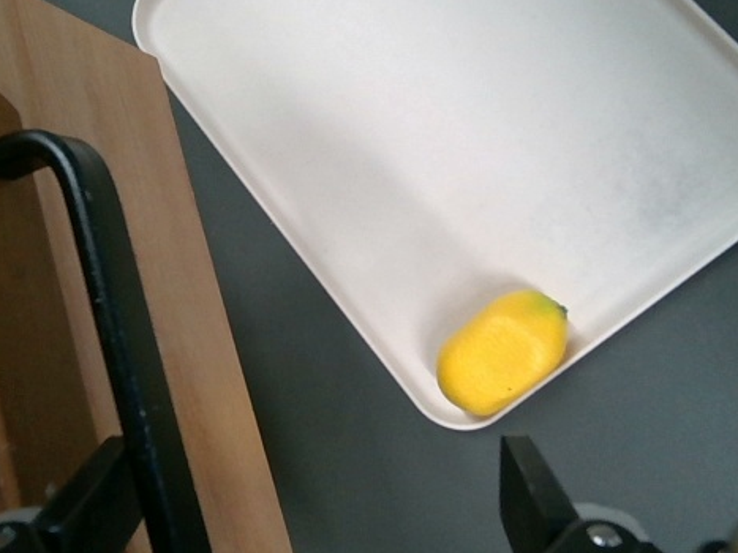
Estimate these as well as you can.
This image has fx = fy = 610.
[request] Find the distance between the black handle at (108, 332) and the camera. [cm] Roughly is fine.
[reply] 13 centimetres
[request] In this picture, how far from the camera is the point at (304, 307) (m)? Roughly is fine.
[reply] 0.42 metres
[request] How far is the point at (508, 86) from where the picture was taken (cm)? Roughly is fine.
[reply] 36 centimetres
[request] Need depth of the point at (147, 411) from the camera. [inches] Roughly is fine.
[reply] 5 inches
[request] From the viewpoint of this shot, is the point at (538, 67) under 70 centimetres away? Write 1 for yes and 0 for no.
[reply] 1
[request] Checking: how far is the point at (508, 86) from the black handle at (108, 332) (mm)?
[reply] 299 millimetres
